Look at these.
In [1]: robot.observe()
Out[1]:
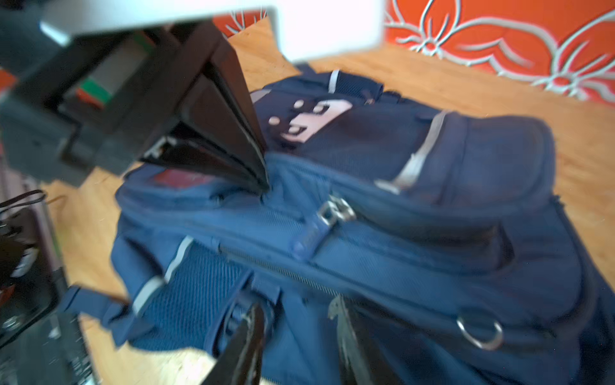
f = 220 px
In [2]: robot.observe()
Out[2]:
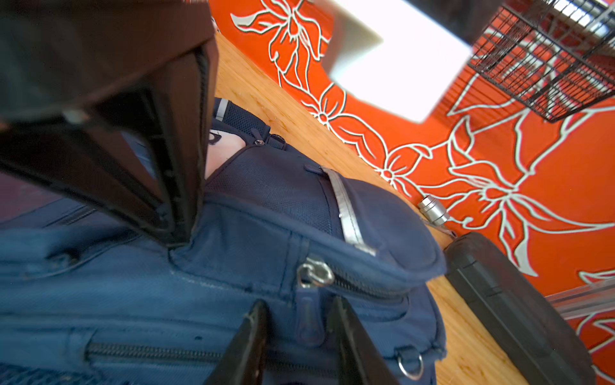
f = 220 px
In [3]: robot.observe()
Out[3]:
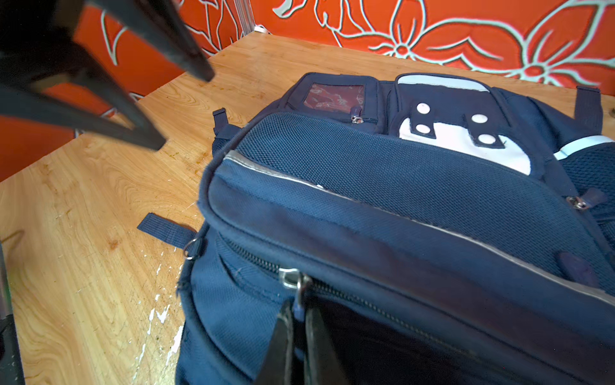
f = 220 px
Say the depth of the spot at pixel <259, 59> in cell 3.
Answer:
About 577 mm
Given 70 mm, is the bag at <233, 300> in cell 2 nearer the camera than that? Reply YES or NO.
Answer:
NO
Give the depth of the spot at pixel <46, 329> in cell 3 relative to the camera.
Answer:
About 242 mm
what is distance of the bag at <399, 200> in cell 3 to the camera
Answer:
About 131 mm
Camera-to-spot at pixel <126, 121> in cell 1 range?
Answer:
About 73 mm
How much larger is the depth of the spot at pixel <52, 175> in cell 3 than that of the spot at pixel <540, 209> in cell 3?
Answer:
About 279 mm
